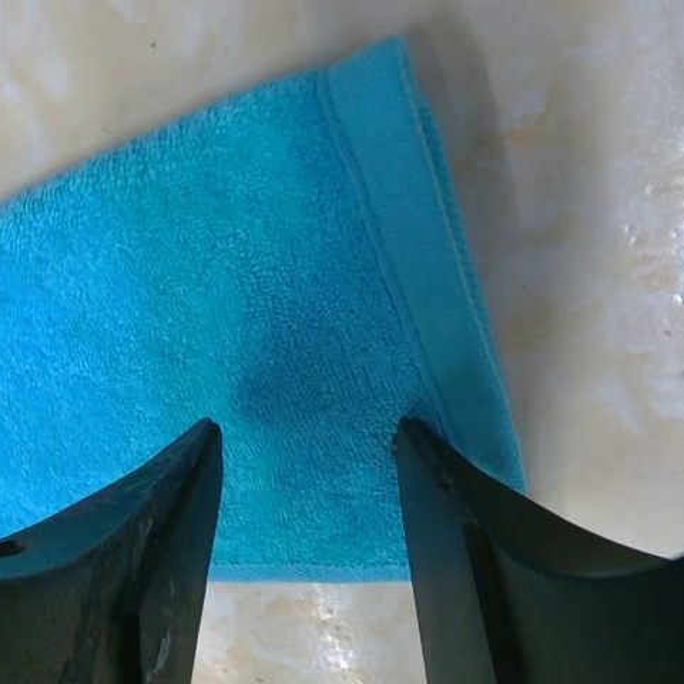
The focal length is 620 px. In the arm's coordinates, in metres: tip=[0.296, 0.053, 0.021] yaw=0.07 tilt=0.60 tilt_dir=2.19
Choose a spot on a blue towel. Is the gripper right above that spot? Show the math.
Blue towel: pixel (225, 277)
Spot straight below the gripper: (324, 417)
Offset right in the picture ≈ -0.025 m
Offset up in the picture ≈ 0.035 m
Picture right, in the arm's axes = (cos(yaw), sin(yaw)) = (cos(0.07), sin(0.07)) = (0.998, 0.070)
Picture up, in the arm's axes = (-sin(yaw), cos(yaw)) = (-0.070, 0.998)
Move = offset right · picture right + offset up · picture up = -0.025 · (0.998, 0.070) + 0.035 · (-0.070, 0.998) = (-0.027, 0.033) m
Target = tip + move = (0.296, 0.053) + (-0.027, 0.033) = (0.269, 0.086) m
Distance to move = √((-0.027)² + 0.033²) = 0.043 m
Lined up (within 0.02 m)? 0.043 ≥ 0.02, so no
